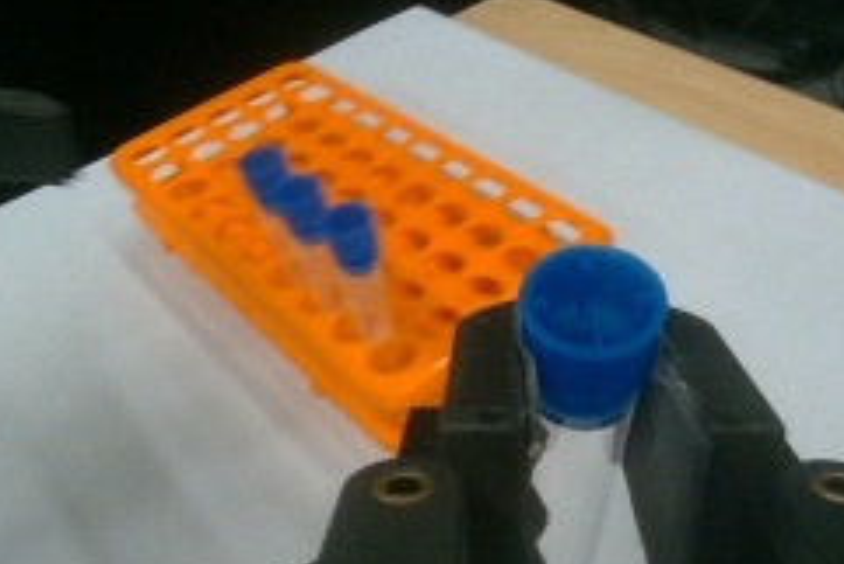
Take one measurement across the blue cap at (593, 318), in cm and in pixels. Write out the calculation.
True size ≈ 2.1 cm
Opposite edges: (593, 246), (593, 425)
Size in pixels = 425 - 246 = 179 px
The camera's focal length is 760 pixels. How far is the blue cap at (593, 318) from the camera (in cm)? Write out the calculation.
Distance from the camera = focal length * true size / size in pixels = 760 * 2.1 / 179 = 8.9 cm
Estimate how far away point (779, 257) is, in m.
0.362
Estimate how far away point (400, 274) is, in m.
0.307
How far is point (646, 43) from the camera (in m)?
0.548
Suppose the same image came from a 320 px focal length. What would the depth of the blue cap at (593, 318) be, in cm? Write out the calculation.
Distance from the camera = focal length * true size / size in pixels = 320 * 2.1 / 179 = 3.8 cm
